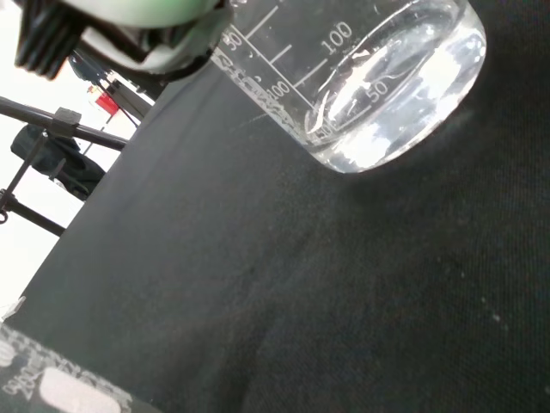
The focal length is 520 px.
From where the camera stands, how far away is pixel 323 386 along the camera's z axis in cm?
12.1

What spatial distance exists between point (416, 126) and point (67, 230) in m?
0.54

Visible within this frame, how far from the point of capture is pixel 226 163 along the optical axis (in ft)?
0.96

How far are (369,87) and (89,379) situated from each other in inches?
4.28

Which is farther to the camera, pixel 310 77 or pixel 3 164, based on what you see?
pixel 3 164

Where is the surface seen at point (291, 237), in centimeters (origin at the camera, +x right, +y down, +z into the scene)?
(0.5, 1.0, 17.8)

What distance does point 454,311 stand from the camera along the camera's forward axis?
0.11m

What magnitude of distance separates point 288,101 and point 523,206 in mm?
80

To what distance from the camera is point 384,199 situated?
0.15m

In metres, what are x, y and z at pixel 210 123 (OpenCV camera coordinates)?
(-0.049, -0.062, 0.386)

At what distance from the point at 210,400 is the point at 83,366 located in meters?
0.13

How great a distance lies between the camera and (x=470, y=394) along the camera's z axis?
92 mm

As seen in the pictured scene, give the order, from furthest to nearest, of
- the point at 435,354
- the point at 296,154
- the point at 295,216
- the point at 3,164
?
the point at 3,164 → the point at 296,154 → the point at 295,216 → the point at 435,354

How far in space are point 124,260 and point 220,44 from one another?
8.20 inches

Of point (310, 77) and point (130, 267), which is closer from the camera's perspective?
point (310, 77)

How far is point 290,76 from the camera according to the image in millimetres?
157

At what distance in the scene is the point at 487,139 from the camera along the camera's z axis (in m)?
0.13

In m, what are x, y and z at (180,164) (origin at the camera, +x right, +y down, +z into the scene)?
(-0.069, -0.031, 0.377)

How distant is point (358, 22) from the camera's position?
147 millimetres

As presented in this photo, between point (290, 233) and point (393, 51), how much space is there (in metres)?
0.07

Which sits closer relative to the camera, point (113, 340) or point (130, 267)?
point (113, 340)

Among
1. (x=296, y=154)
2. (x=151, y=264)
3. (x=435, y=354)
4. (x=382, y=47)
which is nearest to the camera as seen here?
(x=435, y=354)

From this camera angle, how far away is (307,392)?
0.406 feet
